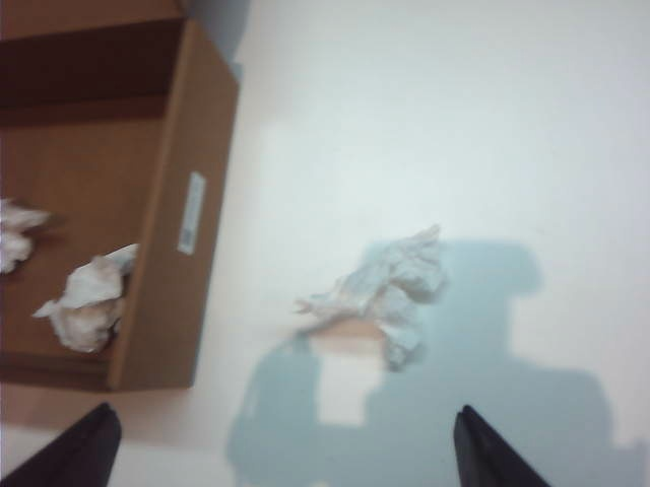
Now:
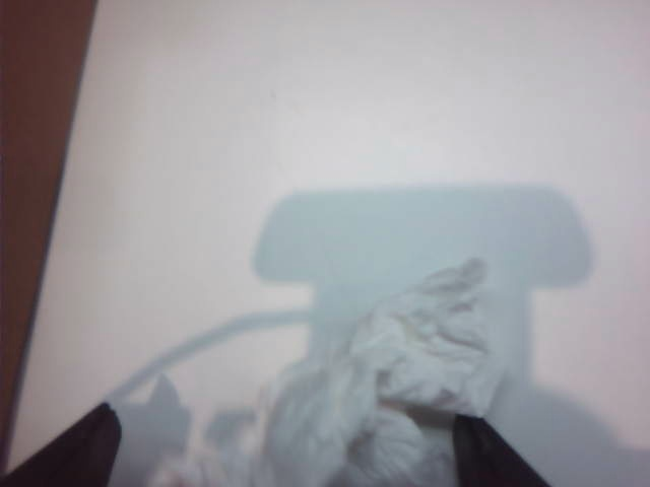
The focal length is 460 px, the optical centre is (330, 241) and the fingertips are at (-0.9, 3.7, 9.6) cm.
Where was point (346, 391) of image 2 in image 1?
[377, 269]
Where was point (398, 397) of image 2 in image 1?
[398, 278]
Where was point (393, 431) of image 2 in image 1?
[394, 294]
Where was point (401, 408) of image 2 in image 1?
[398, 285]
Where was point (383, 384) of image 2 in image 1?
[392, 271]
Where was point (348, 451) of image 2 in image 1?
[376, 294]
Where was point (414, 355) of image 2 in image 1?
[406, 264]
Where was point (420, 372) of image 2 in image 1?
[408, 268]
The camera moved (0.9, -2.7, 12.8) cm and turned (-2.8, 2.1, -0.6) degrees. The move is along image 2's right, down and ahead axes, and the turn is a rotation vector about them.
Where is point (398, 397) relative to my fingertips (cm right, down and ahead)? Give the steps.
Match in image 1: (398, 278)
Lens distortion: small
With the camera's turn undone = (398, 278) rotated by (2.8, -2.1, 0.6) degrees = (380, 256)
Disparity in y = 256 - 397 = -141 px
Pixels from centre = 256 - 241 = 15 px
Depth = (focal length * move down - pixels from centre * move ahead) / disparity = (460 * (-2.7) - 15 * 12.8) / (-141) = (-1242 - 192) / (-141) = -1434 / (-141) = 10.2 cm
Right of the camera = (x - centre x) * depth / focal length = (398 - 330) * 10.2 / 460 = 1.5 cm
Down from the camera = (y - centre y) * depth / focal length = (397 - 241) * 10.2 / 460 = 3.5 cm
Offset = (right, down, depth) - fingertips = (1.5, 3.5, 10.2) - (-0.9, 3.7, 9.6) = (2.4, -0.2, 0.6) cm
Would the fingertips close on that exact spot? maybe
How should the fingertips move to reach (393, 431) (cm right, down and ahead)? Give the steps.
Match in image 1: (394, 294)
Lens distortion: small
With the camera's turn undone = (394, 294) rotated by (2.8, -2.1, 0.6) degrees = (376, 272)
Disparity in y = 272 - 431 = -159 px
Pixels from centre = 272 - 241 = 31 px
Depth = (focal length * move down - pixels from centre * move ahead) / disparity = (460 * (-2.7) - 31 * 12.8) / (-159) = (-1242 - 396.8) / (-159) = -1638.8 / (-159) = 10.3 cm
Right of the camera = (x - centre x) * depth / focal length = (393 - 330) * 10.3 / 460 = 1.4 cm
Down from the camera = (y - centre y) * depth / focal length = (431 - 241) * 10.3 / 460 = 4.3 cm
Offset = (right, down, depth) - fingertips = (1.4, 4.3, 10.3) - (-0.9, 3.7, 9.6) = (2.3, 0.6, 0.7) cm
Would the fingertips close on that exact spot? maybe
